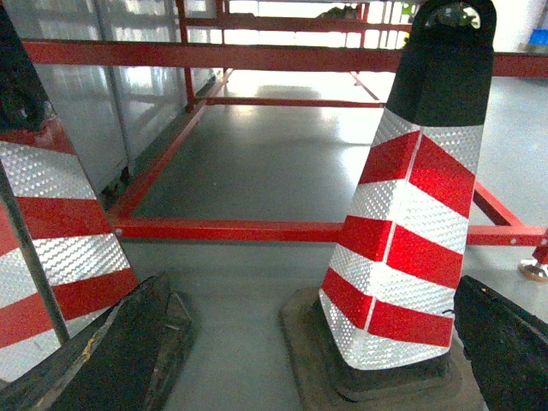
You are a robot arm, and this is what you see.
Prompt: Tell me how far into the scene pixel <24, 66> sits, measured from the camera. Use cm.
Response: About 40.7 centimetres.

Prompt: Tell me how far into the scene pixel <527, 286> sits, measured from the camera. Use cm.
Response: About 91.5 centimetres.

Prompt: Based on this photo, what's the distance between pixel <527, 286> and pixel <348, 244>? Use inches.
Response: About 25.1 inches.

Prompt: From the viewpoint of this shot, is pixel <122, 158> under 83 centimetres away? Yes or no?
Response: No.

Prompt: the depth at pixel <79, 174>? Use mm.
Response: About 493 millimetres.

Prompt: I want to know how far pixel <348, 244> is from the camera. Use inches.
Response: About 23.7 inches.

